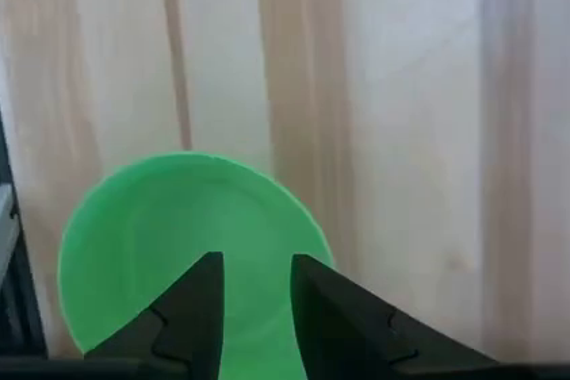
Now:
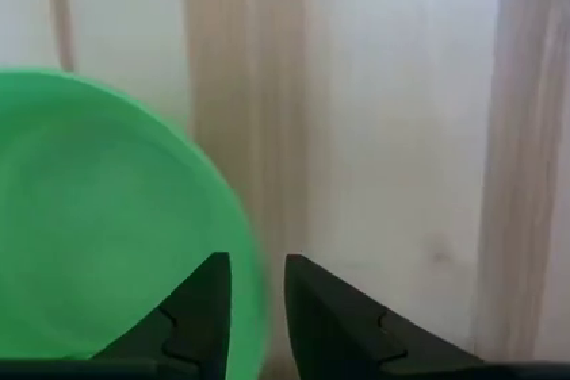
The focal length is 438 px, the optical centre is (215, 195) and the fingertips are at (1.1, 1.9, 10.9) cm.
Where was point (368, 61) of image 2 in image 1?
[394, 132]
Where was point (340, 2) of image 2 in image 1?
[373, 94]
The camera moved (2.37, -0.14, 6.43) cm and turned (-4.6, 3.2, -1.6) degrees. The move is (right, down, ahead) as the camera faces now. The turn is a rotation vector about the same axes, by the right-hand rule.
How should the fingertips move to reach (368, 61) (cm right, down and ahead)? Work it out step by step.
Same point in image 1: (394, 132)
Lens distortion: small
With the camera's turn undone = (394, 132) rotated by (4.6, -3.2, 1.6) degrees = (371, 102)
Parallax in y = 102 - 61 = 41 px
Pixels from centre = 102 - 195 = -93 px
Depth = (focal length * move down - pixels from centre * move ahead) / parallax = (438 * (-0.14) - (-93) * 6.43) / 41 = (-61.32 - (-597.99)) / 41 = 536.67 / 41 = 13.1 cm
Right of the camera = (x - centre x) * depth / focal length = (368 - 215) * 13.1 / 438 = 4.6 cm
Down from the camera = (y - centre y) * depth / focal length = (61 - 195) * 13.1 / 438 = -4.0 cm
Offset = (right, down, depth) - fingertips = (4.6, -4.0, 13.1) - (1.1, 1.9, 10.9) = (3.5, -5.9, 2.2) cm
If I closed now, would that point be between the fingertips? no
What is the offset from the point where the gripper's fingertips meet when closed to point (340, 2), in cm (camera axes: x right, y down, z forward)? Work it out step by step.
Same point in image 1: (373, 94)
Lens distortion: small
With the camera's turn undone = (373, 94) rotated by (4.6, -3.2, 1.6) degrees = (352, 63)
Parallax in y = 63 - 2 = 61 px
Pixels from centre = 63 - 195 = -132 px
Depth = (focal length * move down - pixels from centre * move ahead) / parallax = (438 * (-0.14) - (-132) * 6.43) / 61 = (-61.32 - (-848.76)) / 61 = 787.44 / 61 = 12.9 cm
Right of the camera = (x - centre x) * depth / focal length = (340 - 215) * 12.9 / 438 = 3.7 cm
Down from the camera = (y - centre y) * depth / focal length = (2 - 195) * 12.9 / 438 = -5.7 cm
Offset = (right, down, depth) - fingertips = (3.7, -5.7, 12.9) - (1.1, 1.9, 10.9) = (2.6, -7.6, 2.0) cm
If I closed now, would that point be between the fingertips? no
